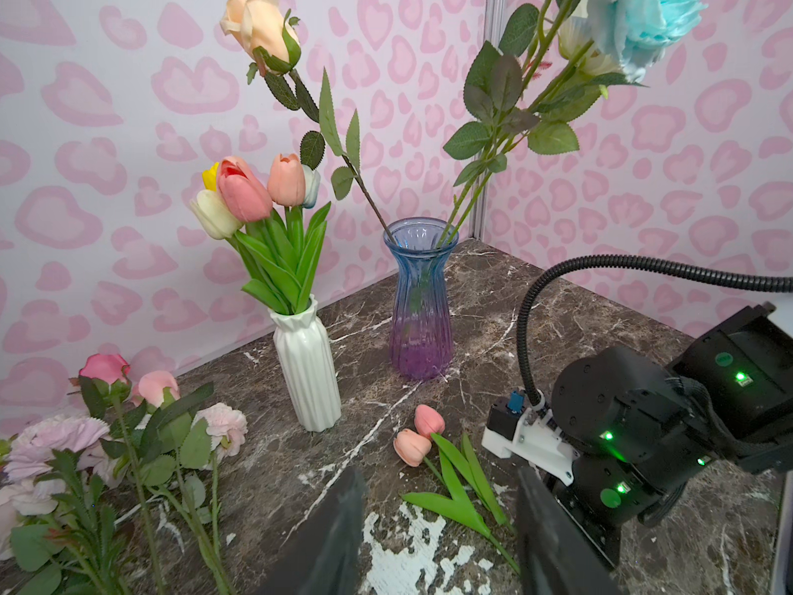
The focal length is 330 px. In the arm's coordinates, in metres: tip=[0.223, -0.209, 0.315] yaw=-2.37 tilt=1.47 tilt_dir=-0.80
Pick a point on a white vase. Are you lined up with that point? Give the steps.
White vase: at (302, 343)
Where the gripper would land if lowered vertically: below the picture
Offset right in the picture ≈ -0.151 m
Offset up in the picture ≈ 0.236 m
Picture right, in the arm's axes = (cos(yaw), sin(yaw)) = (cos(-2.37), sin(-2.37)) = (-0.717, -0.697)
Picture up, in the arm's axes = (-sin(yaw), cos(yaw)) = (0.697, -0.717)
Move = offset right · picture right + offset up · picture up = -0.151 · (-0.717, -0.697) + 0.236 · (0.697, -0.717) = (0.273, -0.064) m
Target = tip + move = (0.223, -0.209) + (0.273, -0.064) = (0.496, -0.273) m
Distance to move = √(0.273² + (-0.064)²) = 0.280 m
Lined up (within 0.02 m)? 0.280 ≥ 0.02, so no
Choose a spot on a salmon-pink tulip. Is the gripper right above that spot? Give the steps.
Salmon-pink tulip: at (285, 182)
Where the gripper would land if lowered vertically: below the picture
Offset right in the picture ≈ -0.139 m
Offset up in the picture ≈ 0.255 m
Picture right, in the arm's axes = (cos(yaw), sin(yaw)) = (cos(-2.37), sin(-2.37)) = (-0.717, -0.697)
Picture up, in the arm's axes = (-sin(yaw), cos(yaw)) = (0.697, -0.717)
Move = offset right · picture right + offset up · picture up = -0.139 · (-0.717, -0.697) + 0.255 · (0.697, -0.717) = (0.277, -0.086) m
Target = tip + move = (0.223, -0.209) + (0.277, -0.086) = (0.500, -0.295) m
Distance to move = √(0.277² + (-0.086)²) = 0.290 m
Lined up (within 0.02 m)? 0.290 ≥ 0.02, so no
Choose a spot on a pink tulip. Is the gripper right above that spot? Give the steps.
Pink tulip: at (242, 191)
Where the gripper would land if lowered vertically: below the picture
Offset right in the picture ≈ -0.150 m
Offset up in the picture ≈ 0.203 m
Picture right, in the arm's axes = (cos(yaw), sin(yaw)) = (cos(-2.37), sin(-2.37)) = (-0.717, -0.697)
Picture up, in the arm's axes = (-sin(yaw), cos(yaw)) = (0.697, -0.717)
Move = offset right · picture right + offset up · picture up = -0.150 · (-0.717, -0.697) + 0.203 · (0.697, -0.717) = (0.249, -0.041) m
Target = tip + move = (0.223, -0.209) + (0.249, -0.041) = (0.472, -0.250) m
Distance to move = √(0.249² + (-0.041)²) = 0.252 m
Lined up (within 0.02 m)? 0.252 ≥ 0.02, so no
